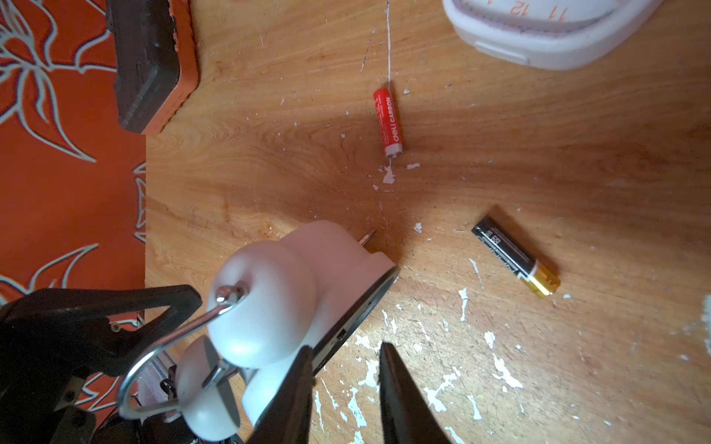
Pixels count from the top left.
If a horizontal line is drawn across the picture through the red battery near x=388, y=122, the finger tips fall below it.
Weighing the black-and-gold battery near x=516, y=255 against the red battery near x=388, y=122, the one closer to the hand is the black-and-gold battery.
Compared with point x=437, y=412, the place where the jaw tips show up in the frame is higher.
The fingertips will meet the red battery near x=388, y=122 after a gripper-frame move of 2.8 cm right, 6.4 cm up and 13.0 cm forward.
